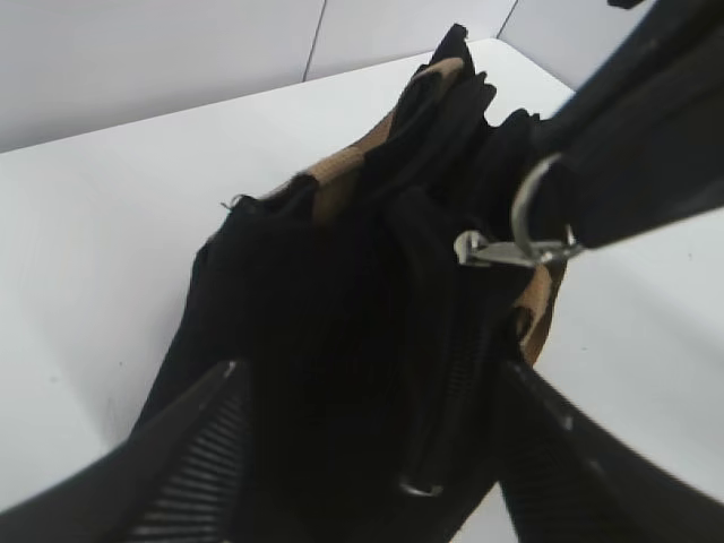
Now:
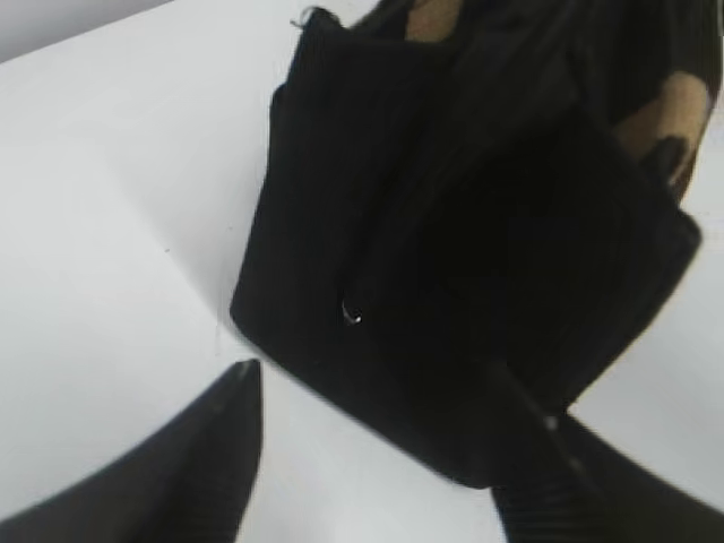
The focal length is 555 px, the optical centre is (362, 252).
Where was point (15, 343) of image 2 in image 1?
out of view
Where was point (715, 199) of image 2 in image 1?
[584, 347]
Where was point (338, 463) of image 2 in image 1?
out of view
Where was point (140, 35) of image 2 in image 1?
[69, 162]
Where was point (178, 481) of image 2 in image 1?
on the gripper
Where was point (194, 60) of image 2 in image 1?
[120, 189]
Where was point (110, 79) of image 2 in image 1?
[31, 201]
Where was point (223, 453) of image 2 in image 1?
on the gripper
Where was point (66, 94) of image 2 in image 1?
out of view
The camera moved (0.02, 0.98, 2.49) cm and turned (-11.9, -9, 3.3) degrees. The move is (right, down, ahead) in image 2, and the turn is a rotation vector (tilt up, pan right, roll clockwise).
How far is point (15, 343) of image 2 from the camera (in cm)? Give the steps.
Match in image 1: out of view, so can't triangulate
Depth by eye ≈ 26.7 cm
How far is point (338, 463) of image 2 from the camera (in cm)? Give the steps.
Match in image 1: out of view, so can't triangulate
Depth by eye ≈ 25.5 cm
